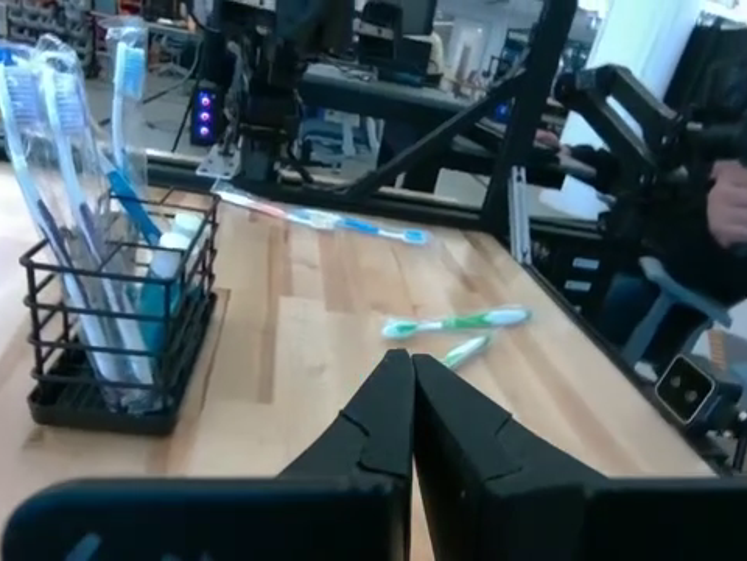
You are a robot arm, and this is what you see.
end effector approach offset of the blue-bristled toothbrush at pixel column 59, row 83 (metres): 0.163
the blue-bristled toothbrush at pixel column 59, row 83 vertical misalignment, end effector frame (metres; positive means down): -0.065
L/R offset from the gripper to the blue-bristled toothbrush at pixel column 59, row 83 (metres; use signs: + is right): -0.158
